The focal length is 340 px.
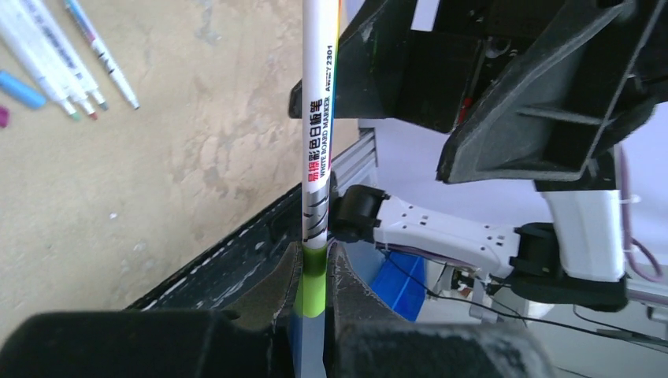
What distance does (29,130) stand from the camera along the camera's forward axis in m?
0.267

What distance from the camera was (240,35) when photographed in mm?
440

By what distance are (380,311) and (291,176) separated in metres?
0.506

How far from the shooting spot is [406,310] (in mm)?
940

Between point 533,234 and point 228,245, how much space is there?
16.17 inches

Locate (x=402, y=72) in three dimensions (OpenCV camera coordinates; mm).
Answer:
(36, -68, 191)

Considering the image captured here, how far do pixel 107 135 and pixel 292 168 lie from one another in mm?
292

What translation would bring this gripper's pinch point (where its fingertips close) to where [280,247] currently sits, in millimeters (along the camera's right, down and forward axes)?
(-88, 65, 403)

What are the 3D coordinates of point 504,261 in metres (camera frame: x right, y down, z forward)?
(0.217, 0.090, 0.441)

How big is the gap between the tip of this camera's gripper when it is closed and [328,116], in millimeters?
63

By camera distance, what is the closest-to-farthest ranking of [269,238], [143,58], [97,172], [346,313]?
[346,313]
[97,172]
[143,58]
[269,238]

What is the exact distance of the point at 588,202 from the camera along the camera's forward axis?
312mm

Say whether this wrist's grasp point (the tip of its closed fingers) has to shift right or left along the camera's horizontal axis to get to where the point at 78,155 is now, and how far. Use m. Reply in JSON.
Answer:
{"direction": "left", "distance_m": 0.224}

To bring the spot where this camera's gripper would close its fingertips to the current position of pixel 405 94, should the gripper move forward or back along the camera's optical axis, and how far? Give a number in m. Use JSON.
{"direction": "forward", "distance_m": 0.047}

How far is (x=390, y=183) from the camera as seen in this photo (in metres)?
0.862

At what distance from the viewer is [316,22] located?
0.091 metres

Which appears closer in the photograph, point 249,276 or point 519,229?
point 519,229

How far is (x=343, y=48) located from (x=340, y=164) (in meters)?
0.554

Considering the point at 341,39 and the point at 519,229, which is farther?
the point at 519,229

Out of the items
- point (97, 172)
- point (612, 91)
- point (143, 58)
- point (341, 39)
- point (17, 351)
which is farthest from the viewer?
point (143, 58)

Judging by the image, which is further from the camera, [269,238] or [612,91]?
[269,238]

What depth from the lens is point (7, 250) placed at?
0.265m

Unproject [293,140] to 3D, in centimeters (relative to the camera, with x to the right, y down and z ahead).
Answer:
(-7.5, -8.6, 56.3)

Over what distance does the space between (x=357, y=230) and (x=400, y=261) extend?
46.9 centimetres

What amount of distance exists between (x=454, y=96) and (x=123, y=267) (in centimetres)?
35.2

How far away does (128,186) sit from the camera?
0.340 meters

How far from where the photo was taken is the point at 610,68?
0.125 metres
